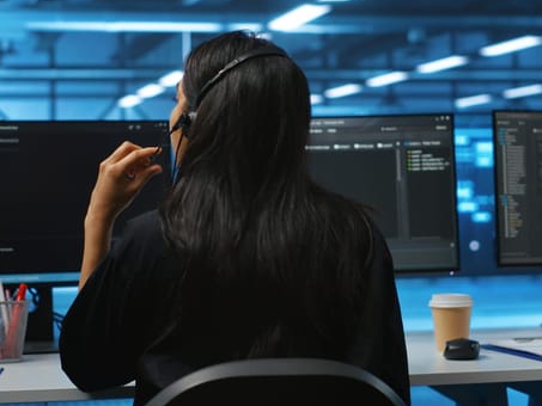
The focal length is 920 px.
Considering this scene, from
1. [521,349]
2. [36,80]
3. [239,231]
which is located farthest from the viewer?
[36,80]

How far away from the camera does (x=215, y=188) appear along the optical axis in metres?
1.22

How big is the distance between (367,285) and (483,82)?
206 cm

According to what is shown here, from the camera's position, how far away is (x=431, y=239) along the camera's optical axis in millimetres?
2263

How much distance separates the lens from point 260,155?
4.10ft

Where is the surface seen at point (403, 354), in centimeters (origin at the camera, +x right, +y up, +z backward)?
(19, -22, -133)

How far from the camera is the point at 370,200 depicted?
2.25 metres

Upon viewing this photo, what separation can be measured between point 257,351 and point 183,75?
424 mm

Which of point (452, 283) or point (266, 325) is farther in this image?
point (452, 283)

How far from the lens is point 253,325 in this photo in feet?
3.90

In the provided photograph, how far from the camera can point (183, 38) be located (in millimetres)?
3027

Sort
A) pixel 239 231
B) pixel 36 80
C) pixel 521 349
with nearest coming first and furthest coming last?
pixel 239 231
pixel 521 349
pixel 36 80

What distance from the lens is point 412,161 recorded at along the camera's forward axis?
7.43 ft

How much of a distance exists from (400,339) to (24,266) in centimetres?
109

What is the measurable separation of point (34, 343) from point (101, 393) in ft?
2.04

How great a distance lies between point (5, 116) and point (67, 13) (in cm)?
39

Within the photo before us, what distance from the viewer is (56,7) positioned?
9.62 feet

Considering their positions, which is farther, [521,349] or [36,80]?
[36,80]

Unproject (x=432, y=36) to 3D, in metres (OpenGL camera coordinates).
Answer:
(0.56, 0.58, -3.19)

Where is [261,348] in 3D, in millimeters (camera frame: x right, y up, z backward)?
(-12, -185, -1178)

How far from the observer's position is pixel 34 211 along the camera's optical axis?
2.12m

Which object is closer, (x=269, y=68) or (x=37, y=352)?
(x=269, y=68)

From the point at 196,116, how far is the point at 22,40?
180cm
